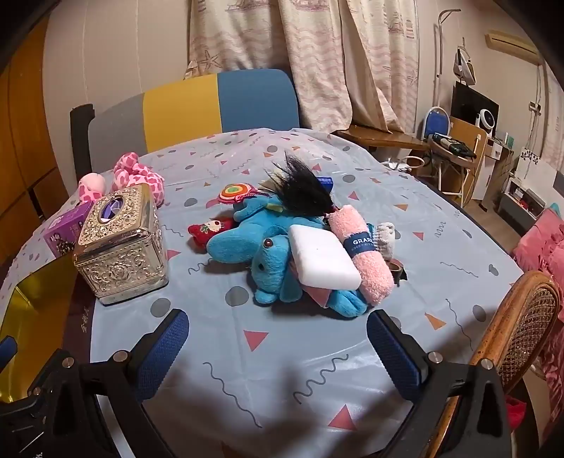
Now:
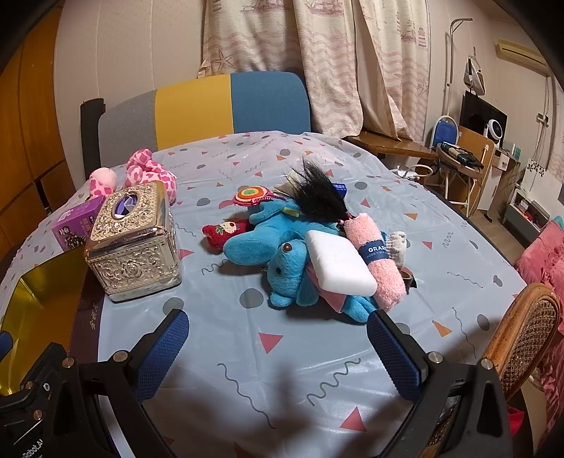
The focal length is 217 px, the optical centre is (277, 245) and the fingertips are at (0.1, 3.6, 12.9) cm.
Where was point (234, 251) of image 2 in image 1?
[216, 249]
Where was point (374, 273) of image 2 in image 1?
[359, 266]
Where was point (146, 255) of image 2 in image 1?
[131, 257]
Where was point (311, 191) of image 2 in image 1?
[294, 186]
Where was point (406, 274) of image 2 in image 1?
[396, 266]
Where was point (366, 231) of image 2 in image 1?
[351, 224]
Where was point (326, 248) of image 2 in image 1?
[307, 242]
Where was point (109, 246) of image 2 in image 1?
[96, 249]
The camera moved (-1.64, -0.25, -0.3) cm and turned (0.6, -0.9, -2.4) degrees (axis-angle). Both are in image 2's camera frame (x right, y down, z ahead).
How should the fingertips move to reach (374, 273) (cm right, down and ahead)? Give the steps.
Same point in image 1: (359, 266)
Lens distortion: too large to triangulate
Estimated depth: about 22.0 cm
Right of the camera: about 10.7 cm
Down from the camera: about 3.1 cm
Offset = (right, down, depth) - fingertips = (10.7, 3.1, 22.0) - (0.1, 3.6, 12.9) = (10.6, -0.5, 9.1) cm
Between the fingers? no
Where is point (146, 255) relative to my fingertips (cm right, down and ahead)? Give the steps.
Same point in image 1: (131, 257)
Lens distortion: too large to triangulate
Estimated depth: about 22.5 cm
Right of the camera: about -15.6 cm
Down from the camera: about 1.2 cm
Offset = (right, down, depth) - fingertips = (-15.6, 1.2, 22.5) - (0.1, 3.6, 12.9) = (-15.7, -2.4, 9.6) cm
Between the fingers? no
